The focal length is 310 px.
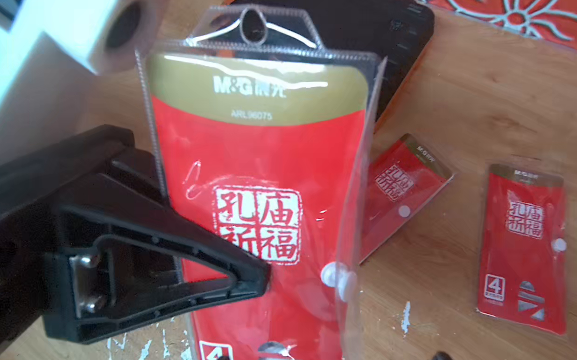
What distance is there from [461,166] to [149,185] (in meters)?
0.340

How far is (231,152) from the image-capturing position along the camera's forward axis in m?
0.127

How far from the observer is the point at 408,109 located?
16.07 inches

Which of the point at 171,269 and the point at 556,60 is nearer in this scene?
the point at 171,269

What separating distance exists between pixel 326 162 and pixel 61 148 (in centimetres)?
10.7

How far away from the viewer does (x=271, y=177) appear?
0.423 feet

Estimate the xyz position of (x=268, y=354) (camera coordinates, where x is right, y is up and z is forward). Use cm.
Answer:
(-0.9, -8.3, 16.0)

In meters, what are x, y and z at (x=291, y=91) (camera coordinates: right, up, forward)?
(0.002, 0.030, 0.114)

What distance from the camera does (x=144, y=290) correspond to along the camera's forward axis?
0.152 m

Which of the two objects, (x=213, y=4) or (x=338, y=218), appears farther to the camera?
(x=213, y=4)

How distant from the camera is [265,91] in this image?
115 millimetres

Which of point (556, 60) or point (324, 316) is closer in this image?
point (324, 316)

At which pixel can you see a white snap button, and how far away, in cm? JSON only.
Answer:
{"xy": [339, 279], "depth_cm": 14.0}

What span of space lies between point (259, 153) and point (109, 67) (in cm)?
5.5

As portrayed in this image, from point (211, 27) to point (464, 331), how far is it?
320 millimetres

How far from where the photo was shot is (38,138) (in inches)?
5.36

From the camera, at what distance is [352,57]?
110mm

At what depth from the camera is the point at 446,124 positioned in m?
0.386
